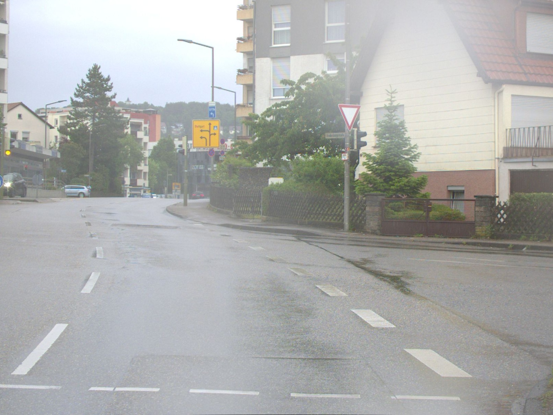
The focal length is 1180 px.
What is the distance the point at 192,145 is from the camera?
2049 inches

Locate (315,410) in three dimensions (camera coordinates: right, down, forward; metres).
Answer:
(0.26, 1.35, 7.92)

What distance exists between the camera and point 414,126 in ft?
110

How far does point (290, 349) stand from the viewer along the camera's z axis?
10.8 metres

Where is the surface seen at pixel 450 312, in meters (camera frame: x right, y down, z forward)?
(2.00, 1.20, 13.63)

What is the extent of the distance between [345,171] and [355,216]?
4.78 metres

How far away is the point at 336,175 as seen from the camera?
123ft

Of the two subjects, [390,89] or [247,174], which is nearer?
[390,89]

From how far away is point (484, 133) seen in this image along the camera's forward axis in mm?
34654

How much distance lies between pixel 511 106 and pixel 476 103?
4.85ft

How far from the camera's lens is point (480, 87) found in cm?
3473

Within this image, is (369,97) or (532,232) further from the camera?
(369,97)

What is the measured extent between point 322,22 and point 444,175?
29618mm

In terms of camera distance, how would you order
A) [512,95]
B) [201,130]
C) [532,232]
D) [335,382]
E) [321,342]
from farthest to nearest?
[201,130] > [512,95] > [532,232] > [321,342] > [335,382]

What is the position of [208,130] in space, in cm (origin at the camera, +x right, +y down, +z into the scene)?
(-364, -411, 6363)

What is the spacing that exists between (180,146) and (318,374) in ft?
179

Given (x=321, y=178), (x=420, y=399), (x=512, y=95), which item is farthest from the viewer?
(x=321, y=178)

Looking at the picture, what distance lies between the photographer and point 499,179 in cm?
3393

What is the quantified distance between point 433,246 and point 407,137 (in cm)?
682

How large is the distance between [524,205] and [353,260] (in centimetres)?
940

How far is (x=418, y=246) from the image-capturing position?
1063 inches

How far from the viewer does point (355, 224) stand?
32.9 m

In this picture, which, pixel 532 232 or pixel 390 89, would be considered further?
pixel 390 89
